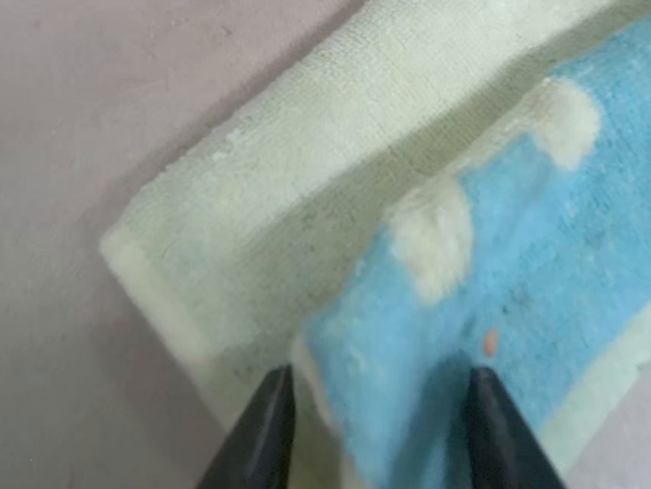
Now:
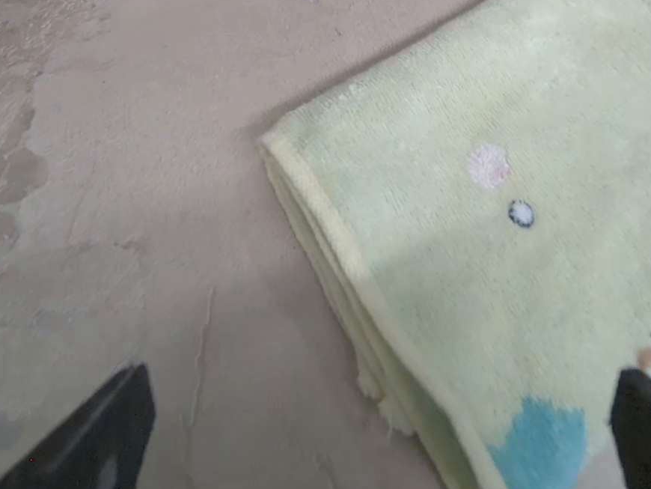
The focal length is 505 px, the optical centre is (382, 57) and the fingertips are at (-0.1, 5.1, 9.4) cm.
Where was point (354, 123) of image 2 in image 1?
[240, 195]
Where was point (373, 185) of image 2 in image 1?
[278, 294]
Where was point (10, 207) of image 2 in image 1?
out of view
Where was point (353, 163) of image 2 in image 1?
[242, 265]
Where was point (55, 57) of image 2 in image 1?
out of view
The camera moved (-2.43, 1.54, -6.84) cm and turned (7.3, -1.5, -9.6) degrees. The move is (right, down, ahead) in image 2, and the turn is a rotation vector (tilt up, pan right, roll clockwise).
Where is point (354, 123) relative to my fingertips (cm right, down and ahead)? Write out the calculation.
Same point in image 1: (240, 195)
Lens distortion: small
Without the rotation = (240, 195) rotated by (-7.3, 1.5, 9.6) degrees = (221, 239)
Parallax in x = 221 - 354 = -133 px
Pixels from centre = 221 - 382 = -161 px
Depth = (focal length * move right - pixels from centre * move ahead) / parallax = (505 * (-2.43) - (-161) * (-6.84)) / (-133) = (-1227.15 - 1101.24) / (-133) = -2328.39 / (-133) = 17.5 cm
Right of the camera: about -1.0 cm
Down from the camera: about 2.1 cm
Offset = (right, down, depth) - fingertips = (-1.0, 2.1, 17.5) - (-0.1, 5.1, 9.4) = (-0.9, -3.0, 8.1) cm
If I closed now, would that point be between the fingertips? no
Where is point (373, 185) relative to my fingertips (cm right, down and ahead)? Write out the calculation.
Same point in image 1: (278, 294)
Lens distortion: small
Without the rotation = (278, 294) rotated by (-7.3, 1.5, 9.6) degrees = (239, 354)
Parallax in y = 354 - 185 = 169 px
Pixels from centre = 354 - 57 = 297 px
Depth = (focal length * move down - pixels from centre * move ahead) / parallax = (505 * 1.54 - 297 * (-6.84)) / 169 = (777.7 - (-2031.48)) / 169 = 2809.18 / 169 = 16.6 cm
Right of the camera: about -0.3 cm
Down from the camera: about 4.0 cm
Offset = (right, down, depth) - fingertips = (-0.3, 4.0, 16.6) - (-0.1, 5.1, 9.4) = (-0.2, -1.1, 7.2) cm
If I closed now, would that point be between the fingertips? no
